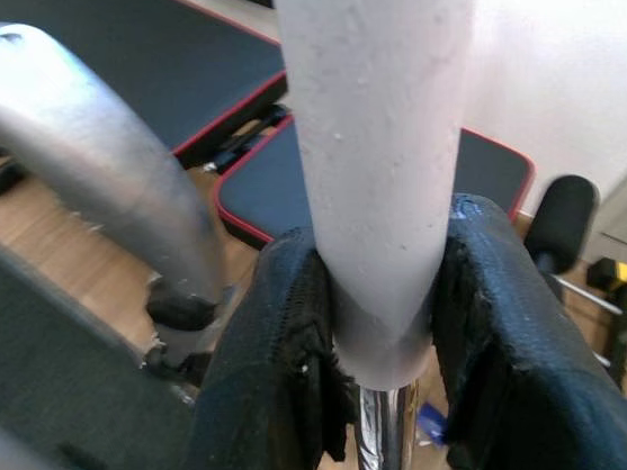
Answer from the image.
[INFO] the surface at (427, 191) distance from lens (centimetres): 6.1
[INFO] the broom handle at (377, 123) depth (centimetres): 5.6
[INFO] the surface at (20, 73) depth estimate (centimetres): 30.2
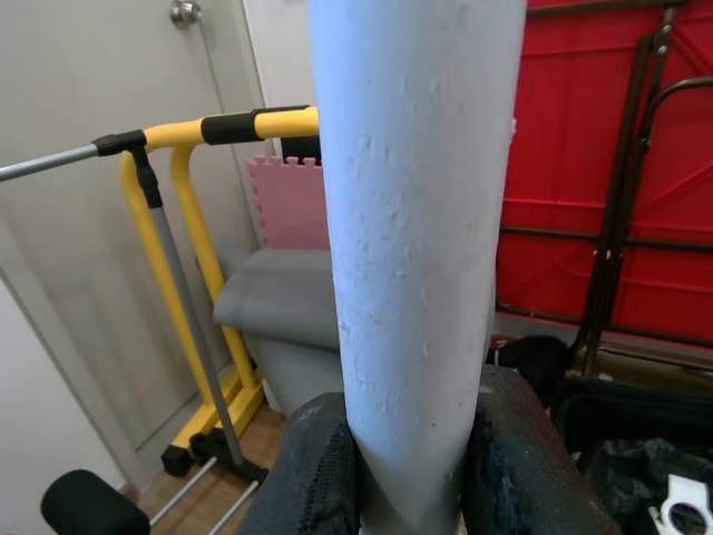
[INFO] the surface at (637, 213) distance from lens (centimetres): 77.3
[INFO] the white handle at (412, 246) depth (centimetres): 5.7
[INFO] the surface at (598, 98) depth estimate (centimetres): 72.4
